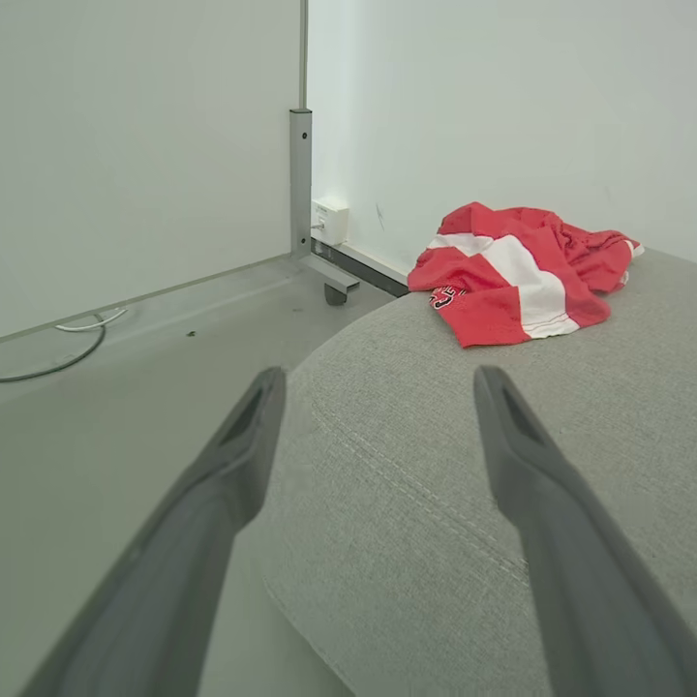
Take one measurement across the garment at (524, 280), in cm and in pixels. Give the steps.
True span ~ 18.2 cm
Edges: (413, 269), (616, 289)
Span in pixels = sqrt((616 - 413)**2 + (289 - 269)**2) = 204 px
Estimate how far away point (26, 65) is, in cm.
55.1
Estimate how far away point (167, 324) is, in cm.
84.1
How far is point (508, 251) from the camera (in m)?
0.380
